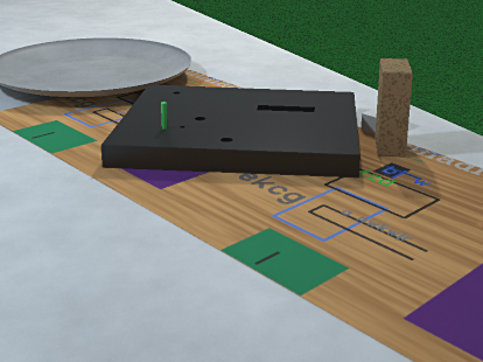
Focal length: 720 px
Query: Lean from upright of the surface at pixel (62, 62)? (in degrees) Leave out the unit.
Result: 88
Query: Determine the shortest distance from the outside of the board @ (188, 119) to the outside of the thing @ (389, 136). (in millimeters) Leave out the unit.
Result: 17
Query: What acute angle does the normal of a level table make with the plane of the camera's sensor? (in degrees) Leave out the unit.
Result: 25
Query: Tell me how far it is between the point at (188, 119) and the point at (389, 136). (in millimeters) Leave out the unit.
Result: 169
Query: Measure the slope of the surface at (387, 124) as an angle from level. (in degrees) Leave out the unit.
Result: 90
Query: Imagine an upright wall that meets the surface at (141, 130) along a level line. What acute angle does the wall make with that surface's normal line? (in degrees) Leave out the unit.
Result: 0
